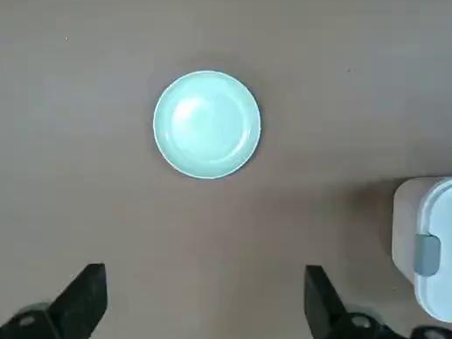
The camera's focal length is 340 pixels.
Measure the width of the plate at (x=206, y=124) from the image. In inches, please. I'd estimate 7.9 in.
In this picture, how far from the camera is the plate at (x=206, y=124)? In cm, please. Depth: 65.0 cm.
